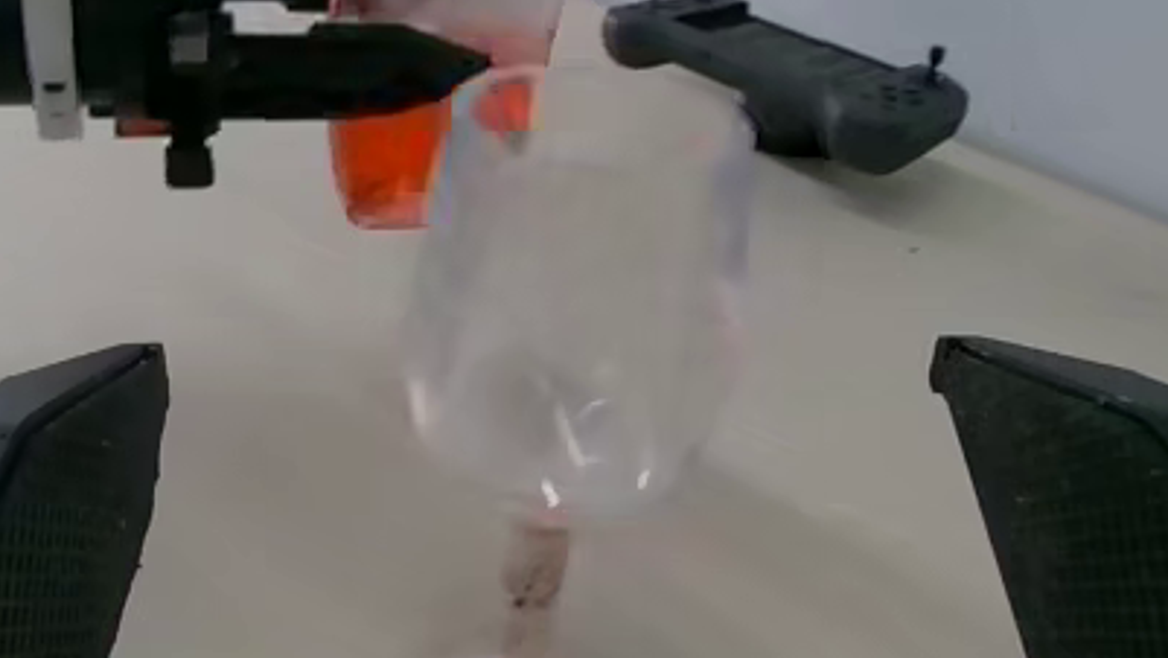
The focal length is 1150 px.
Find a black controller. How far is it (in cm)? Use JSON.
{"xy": [863, 112], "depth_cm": 56.7}
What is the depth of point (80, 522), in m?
0.081
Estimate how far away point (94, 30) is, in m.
0.285
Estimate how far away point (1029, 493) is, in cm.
8.9
